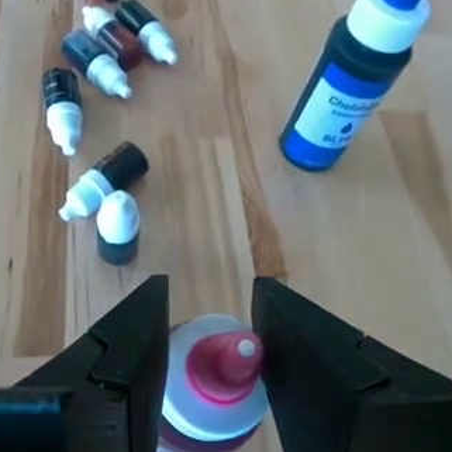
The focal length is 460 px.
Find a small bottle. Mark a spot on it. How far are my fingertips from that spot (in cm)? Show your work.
Where the fingertips would meet: at (218, 300), depth ≈ 11.0 cm
Small bottle: at (365, 57), depth ≈ 18.4 cm
Forward = object depth - fingertip depth = 18.4 - 11.0 = 7.4 cm
Right of the fingertips ≈ 6.6 cm
Down from the fingertips ≈ -8.5 cm
Total distance = sqrt(forward^2 + right^2 + down^2) = sqrt(7.4^2 + 6.6^2 + (-8.5)^2) = 13.1 cm
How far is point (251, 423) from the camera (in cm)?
9.7
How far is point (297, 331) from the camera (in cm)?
7.8
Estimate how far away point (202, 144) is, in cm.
25.3
